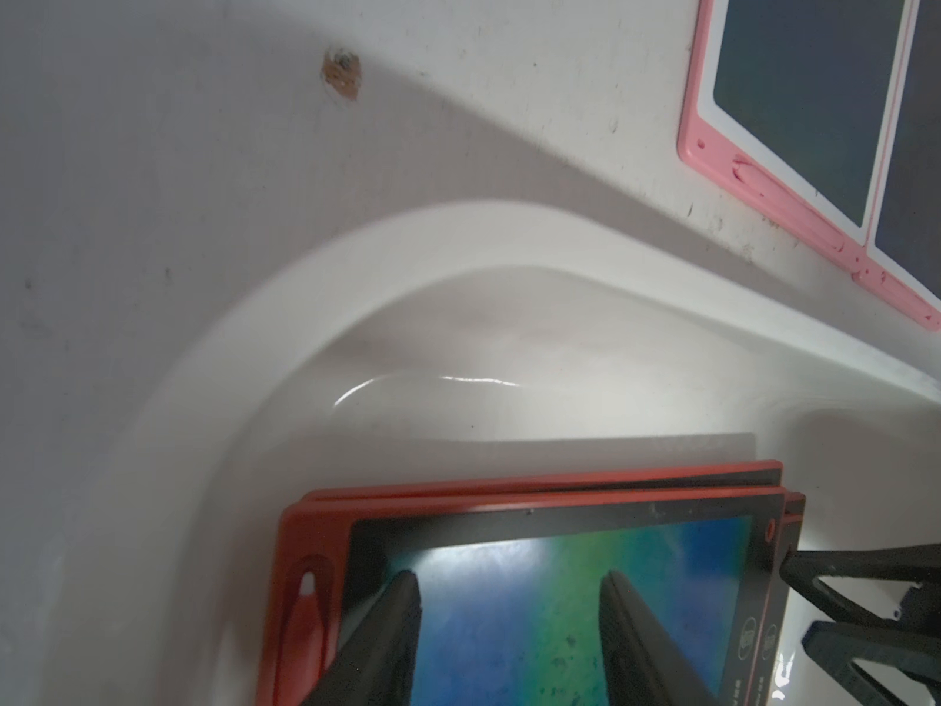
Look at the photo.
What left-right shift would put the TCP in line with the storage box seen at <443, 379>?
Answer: Left by 1.2 cm
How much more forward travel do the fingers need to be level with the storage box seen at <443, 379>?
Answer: Approx. 4.8 cm
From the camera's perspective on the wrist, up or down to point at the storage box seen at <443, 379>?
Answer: Up
